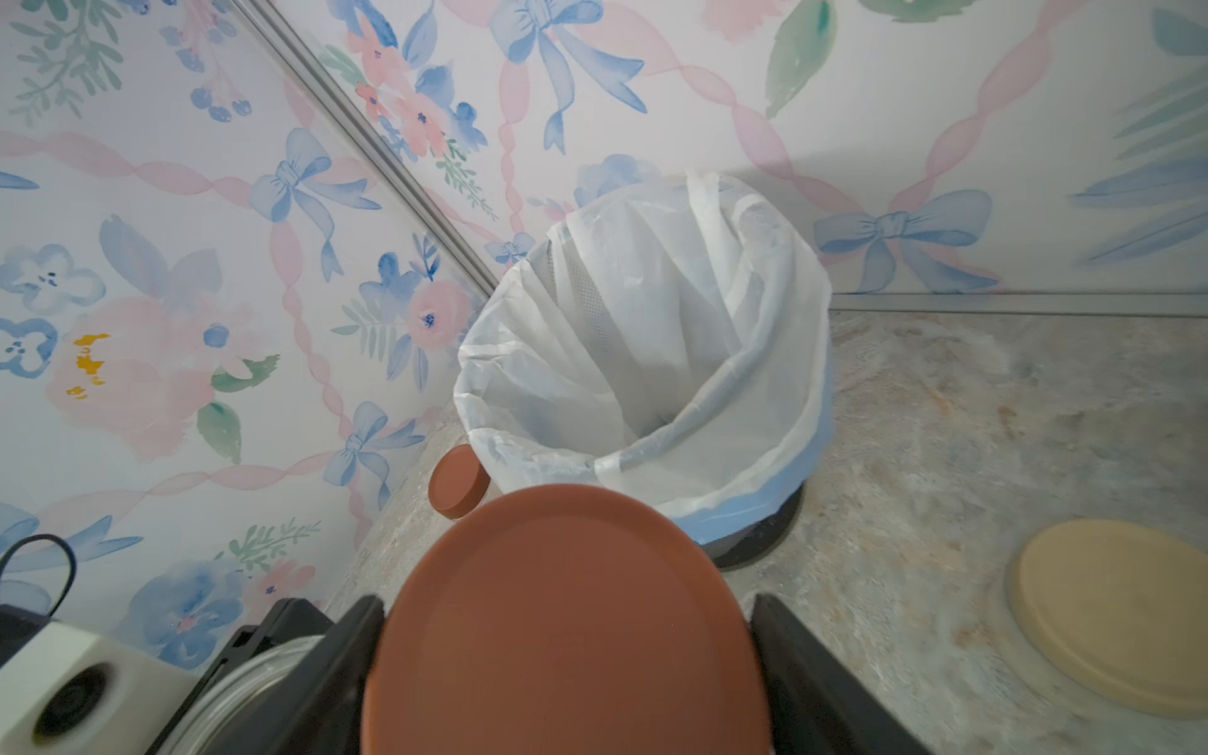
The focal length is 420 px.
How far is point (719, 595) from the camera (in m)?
0.091
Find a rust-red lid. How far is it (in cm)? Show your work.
Pixel: (568, 638)
Opposite edges: (387, 620), (743, 620)
Span in the image = 743 − 387 = 356 px
Actual span ≈ 7.3 cm
Depth = focal length × actual span / span in the image = 420 × 7.3 / 356 = 8.6 cm
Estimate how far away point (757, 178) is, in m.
0.468
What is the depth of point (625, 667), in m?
0.083
